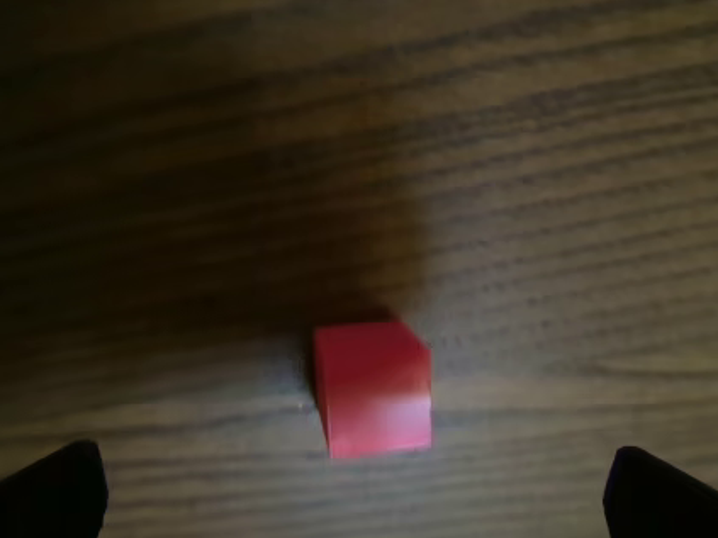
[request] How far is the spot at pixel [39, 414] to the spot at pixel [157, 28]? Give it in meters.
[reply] about 0.104m
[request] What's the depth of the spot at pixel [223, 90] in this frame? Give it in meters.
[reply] about 0.137m
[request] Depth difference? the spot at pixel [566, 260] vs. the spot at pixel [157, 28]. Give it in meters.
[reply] about 0.035m
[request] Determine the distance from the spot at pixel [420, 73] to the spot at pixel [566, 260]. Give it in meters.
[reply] about 0.070m
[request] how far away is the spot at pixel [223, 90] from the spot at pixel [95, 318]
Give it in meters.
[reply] about 0.067m
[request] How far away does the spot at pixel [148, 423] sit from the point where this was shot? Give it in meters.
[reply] about 0.150m
